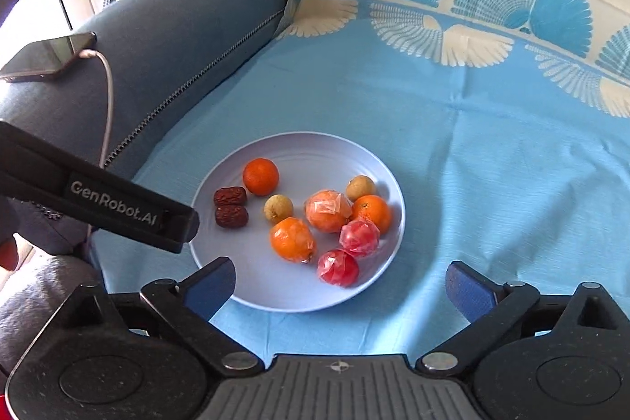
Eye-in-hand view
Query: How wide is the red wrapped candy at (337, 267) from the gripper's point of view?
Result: I'd put it at 3.4 centimeters.
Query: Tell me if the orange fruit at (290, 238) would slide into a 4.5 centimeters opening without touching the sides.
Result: yes
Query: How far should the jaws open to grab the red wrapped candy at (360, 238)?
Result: Maybe 3.1 centimeters.
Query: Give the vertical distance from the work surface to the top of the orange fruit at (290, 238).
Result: It reaches 3.3 centimeters.
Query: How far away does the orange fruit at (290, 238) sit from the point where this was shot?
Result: Around 27.0 centimeters.
